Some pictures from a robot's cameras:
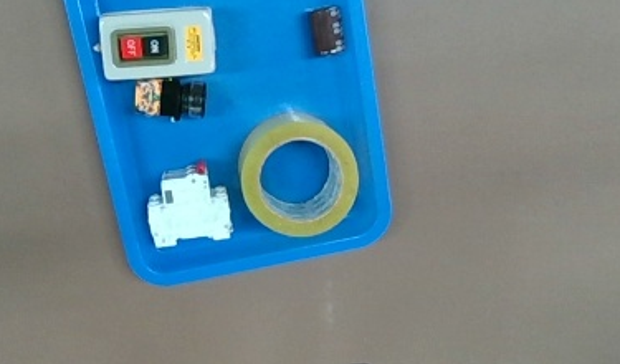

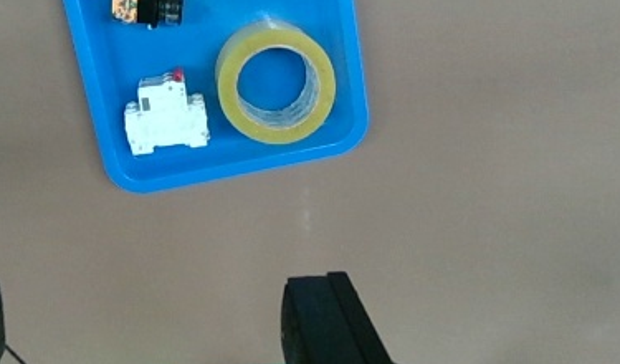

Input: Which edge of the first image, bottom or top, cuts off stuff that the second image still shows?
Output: bottom
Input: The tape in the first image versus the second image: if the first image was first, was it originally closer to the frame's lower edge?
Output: yes
